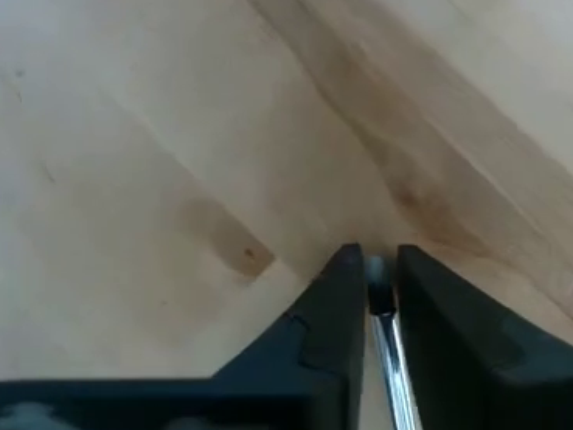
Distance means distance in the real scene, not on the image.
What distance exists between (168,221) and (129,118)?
0.023 m

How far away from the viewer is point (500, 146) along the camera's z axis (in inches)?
4.08

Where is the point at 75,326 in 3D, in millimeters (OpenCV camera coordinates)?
(-46, 25, 119)

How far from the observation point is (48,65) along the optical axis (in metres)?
0.109

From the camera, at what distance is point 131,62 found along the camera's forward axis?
0.353 feet

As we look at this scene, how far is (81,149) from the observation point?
11.2cm

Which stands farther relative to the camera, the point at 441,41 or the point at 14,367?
the point at 14,367

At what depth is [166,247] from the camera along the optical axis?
0.374ft

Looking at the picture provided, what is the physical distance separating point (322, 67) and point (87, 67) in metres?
0.049

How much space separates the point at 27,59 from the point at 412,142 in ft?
0.272

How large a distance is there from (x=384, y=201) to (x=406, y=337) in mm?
29

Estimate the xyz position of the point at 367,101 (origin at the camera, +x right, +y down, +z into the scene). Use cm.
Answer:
(1.7, -2.4, 10.5)

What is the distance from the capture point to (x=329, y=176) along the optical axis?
0.108 meters

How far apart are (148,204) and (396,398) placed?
70 mm

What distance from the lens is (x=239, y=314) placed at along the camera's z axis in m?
0.115

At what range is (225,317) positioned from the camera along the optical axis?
0.116m

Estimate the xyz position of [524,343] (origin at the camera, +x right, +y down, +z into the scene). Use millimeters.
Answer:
(31, 17, 63)

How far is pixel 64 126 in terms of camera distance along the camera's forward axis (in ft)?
0.365
